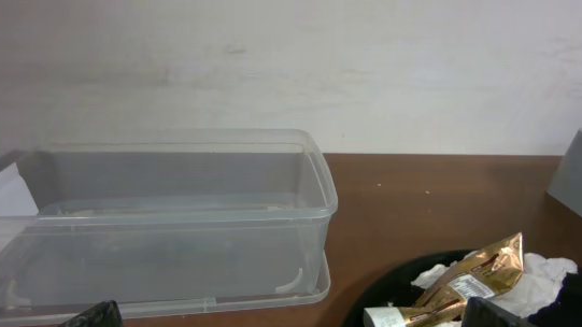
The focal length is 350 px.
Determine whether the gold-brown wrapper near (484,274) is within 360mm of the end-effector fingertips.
yes
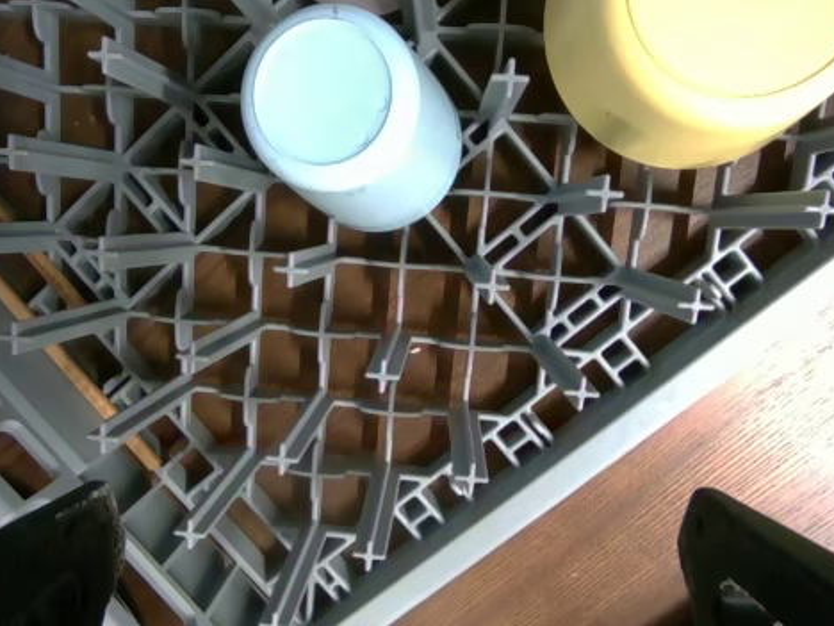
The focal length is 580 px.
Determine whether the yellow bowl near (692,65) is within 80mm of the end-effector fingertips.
no
